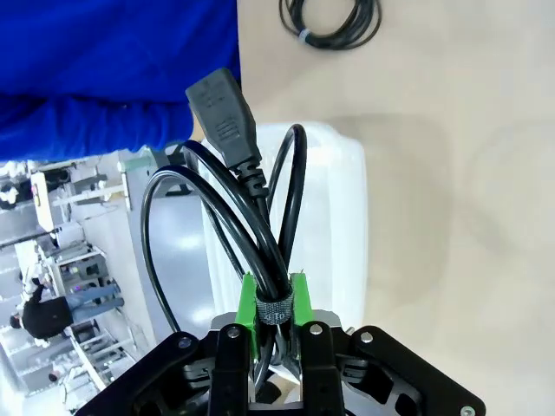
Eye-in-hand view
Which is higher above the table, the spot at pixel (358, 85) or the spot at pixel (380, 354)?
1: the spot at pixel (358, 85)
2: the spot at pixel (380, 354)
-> 2
